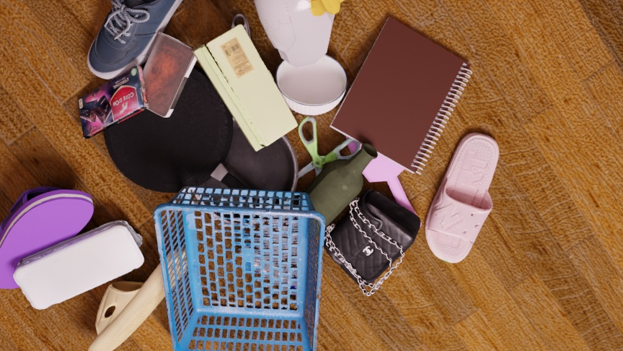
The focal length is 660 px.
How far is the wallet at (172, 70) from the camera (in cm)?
107.9
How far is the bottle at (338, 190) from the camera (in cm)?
111.2
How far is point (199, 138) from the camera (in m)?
1.09
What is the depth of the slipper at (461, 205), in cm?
115.6
